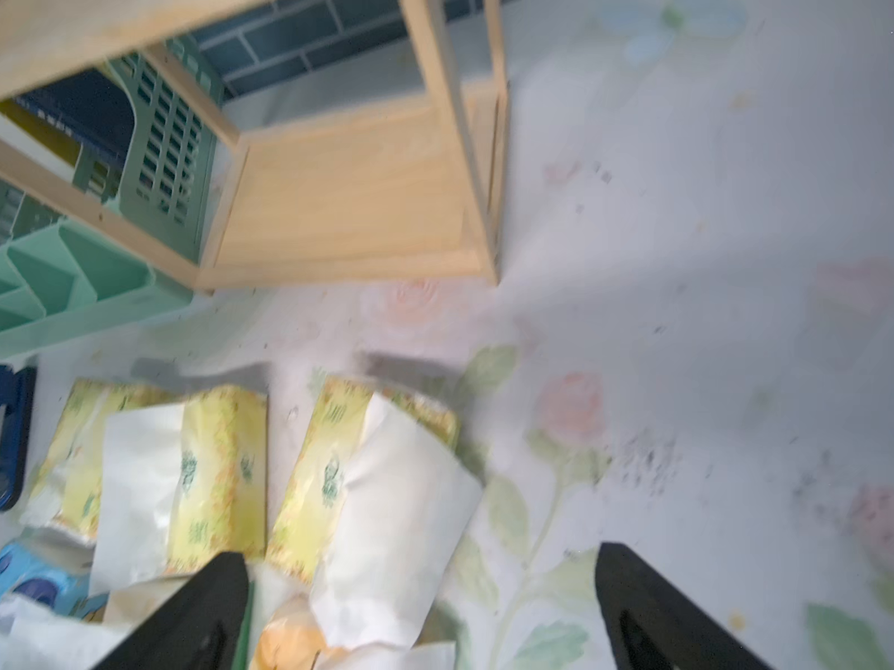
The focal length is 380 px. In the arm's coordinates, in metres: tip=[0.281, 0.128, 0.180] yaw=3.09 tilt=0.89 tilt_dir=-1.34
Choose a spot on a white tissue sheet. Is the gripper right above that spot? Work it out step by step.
White tissue sheet: pixel (411, 501)
Where the gripper would land: (501, 530)
Error right in the picture ≈ -0.045 m
Error up in the picture ≈ 0.016 m
Picture right, in the arm's axes = (cos(yaw), sin(yaw)) = (cos(3.09), sin(3.09)) = (-0.999, 0.052)
Picture up, in the arm's axes = (-sin(yaw), cos(yaw)) = (-0.052, -0.999)
Move = error right * picture right + error up * picture up = -0.045 * (-0.999, 0.052) + 0.016 * (-0.052, -0.999) = (0.044, -0.018) m
Target = tip + move = (0.281, 0.128) + (0.044, -0.018) = (0.325, 0.110) m
Distance to move = sqrt(0.044^2 + (-0.018)^2) = 0.048 m
Lined up (within 0.02 m)? 0.048 >= 0.02, so no
